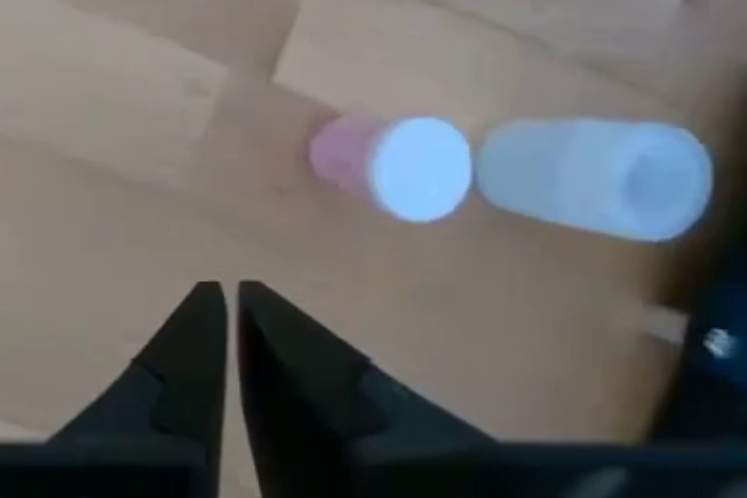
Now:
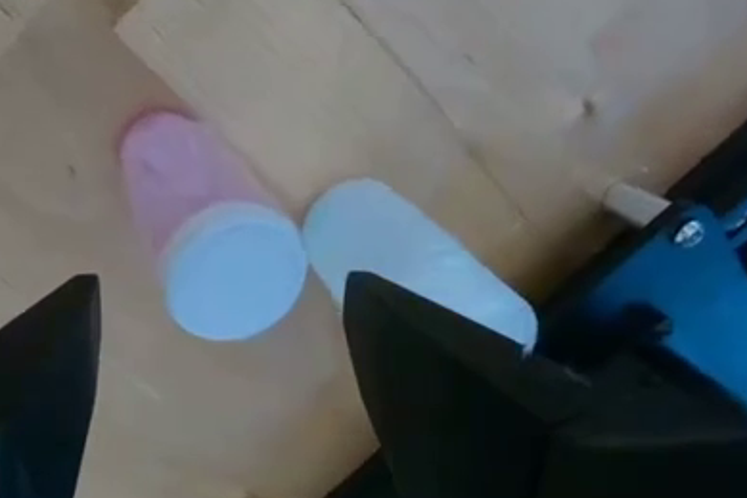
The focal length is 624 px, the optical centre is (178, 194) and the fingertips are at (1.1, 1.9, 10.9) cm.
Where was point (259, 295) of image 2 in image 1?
[445, 177]
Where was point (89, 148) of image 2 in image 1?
[285, 167]
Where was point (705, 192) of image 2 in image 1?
out of view
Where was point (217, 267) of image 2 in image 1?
[405, 162]
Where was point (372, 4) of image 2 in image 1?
out of view
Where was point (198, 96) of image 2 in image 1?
[347, 101]
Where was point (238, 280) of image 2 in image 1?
[424, 169]
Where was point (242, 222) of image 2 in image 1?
[409, 125]
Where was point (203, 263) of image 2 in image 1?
[394, 161]
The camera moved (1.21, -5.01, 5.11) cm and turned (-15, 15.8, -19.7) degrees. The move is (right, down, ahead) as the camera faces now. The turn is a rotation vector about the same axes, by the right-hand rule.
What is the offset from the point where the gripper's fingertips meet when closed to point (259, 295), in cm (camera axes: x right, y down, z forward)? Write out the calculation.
Same point in image 1: (445, 177)
Lens distortion: small
Corrected for the turn = (445, 177) rotated by (15, -15.8, 19.7) degrees = (283, 78)
Disparity in y = 78 - 295 = -217 px
Pixels from centre = 78 - 194 = -116 px
Depth = (focal length * move down - pixels from centre * move ahead) / disparity = (624 * (-5.01) - (-116) * 5.11) / (-217) = (-3126.24 - (-592.76)) / (-217) = -2533.48 / (-217) = 11.7 cm
Right of the camera = (x - centre x) * depth / focal length = (259 - 178) * 11.7 / 624 = 1.5 cm
Down from the camera = (y - centre y) * depth / focal length = (295 - 194) * 11.7 / 624 = 1.9 cm
Offset = (right, down, depth) - fingertips = (1.5, 1.9, 11.7) - (1.1, 1.9, 10.9) = (0.4, 0.0, 0.8) cm
Would the fingertips close on that exact spot? maybe
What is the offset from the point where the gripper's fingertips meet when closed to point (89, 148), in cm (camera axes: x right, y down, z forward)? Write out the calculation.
Same point in image 1: (285, 167)
Lens distortion: small
Corrected for the turn = (285, 167) rotated by (15, -15.8, 19.7) degrees = (147, 11)
Disparity in y = 11 - 148 = -137 px
Pixels from centre = 11 - 194 = -183 px
Depth = (focal length * move down - pixels from centre * move ahead) / disparity = (624 * (-5.01) - (-183) * 5.11) / (-137) = (-3126.24 - (-935.13)) / (-137) = -2191.11 / (-137) = 16.0 cm
Right of the camera = (x - centre x) * depth / focal length = (89 - 178) * 16.0 / 624 = -2.3 cm
Down from the camera = (y - centre y) * depth / focal length = (148 - 194) * 16.0 / 624 = -1.2 cm
Offset = (right, down, depth) - fingertips = (-2.3, -1.2, 16.0) - (1.1, 1.9, 10.9) = (-3.4, -3.1, 5.1) cm
Would the fingertips close on that exact spot? no
